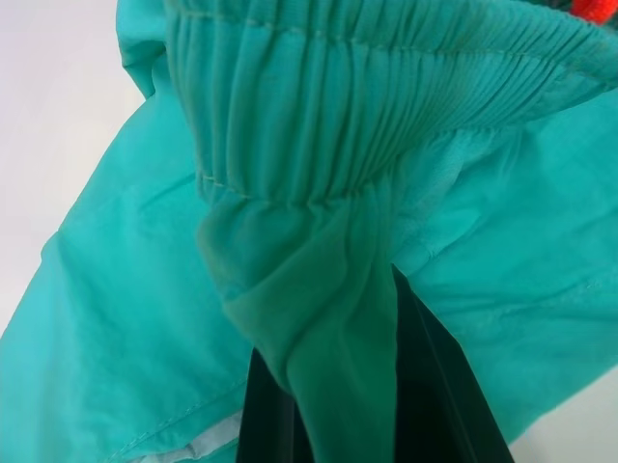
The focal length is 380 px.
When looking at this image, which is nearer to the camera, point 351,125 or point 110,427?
point 351,125

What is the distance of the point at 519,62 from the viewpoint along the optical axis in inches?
2.74

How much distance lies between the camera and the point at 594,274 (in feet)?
0.321

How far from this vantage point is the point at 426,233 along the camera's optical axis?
3.76 inches

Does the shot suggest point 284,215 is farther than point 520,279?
No

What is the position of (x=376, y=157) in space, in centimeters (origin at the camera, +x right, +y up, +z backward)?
(1.1, 1.3, -6.3)

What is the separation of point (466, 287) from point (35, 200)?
205mm

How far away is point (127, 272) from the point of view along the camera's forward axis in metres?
0.111

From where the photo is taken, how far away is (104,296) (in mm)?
113

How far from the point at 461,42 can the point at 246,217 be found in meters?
0.045

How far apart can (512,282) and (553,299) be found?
0.037 ft

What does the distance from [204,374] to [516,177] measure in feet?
0.316

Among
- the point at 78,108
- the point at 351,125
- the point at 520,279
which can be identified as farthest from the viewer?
the point at 78,108

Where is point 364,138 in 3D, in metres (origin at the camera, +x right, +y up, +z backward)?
(0.009, 0.015, -0.061)

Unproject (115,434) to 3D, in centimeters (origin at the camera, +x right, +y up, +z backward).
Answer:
(-5.4, -5.6, -10.5)

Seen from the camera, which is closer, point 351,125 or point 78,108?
point 351,125

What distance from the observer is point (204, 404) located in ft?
0.329

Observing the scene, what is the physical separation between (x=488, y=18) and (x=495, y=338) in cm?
7.7

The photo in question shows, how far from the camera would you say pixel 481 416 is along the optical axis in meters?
0.058

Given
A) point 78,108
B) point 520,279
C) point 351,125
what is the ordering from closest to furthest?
1. point 351,125
2. point 520,279
3. point 78,108

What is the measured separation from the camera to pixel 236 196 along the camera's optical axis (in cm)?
6.0

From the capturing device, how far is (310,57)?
55 mm

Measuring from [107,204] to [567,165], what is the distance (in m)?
0.131
